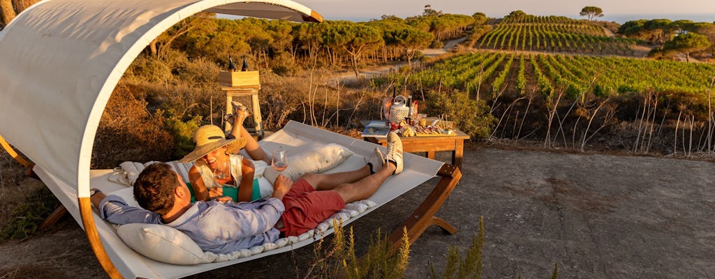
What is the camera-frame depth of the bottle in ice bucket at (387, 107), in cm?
474.6
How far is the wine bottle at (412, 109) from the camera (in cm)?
463.7
